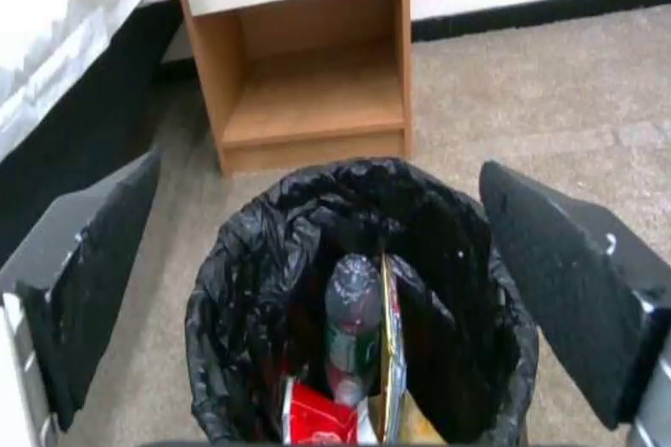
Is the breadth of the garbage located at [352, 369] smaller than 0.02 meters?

nope

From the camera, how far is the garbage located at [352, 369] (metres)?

0.420 meters

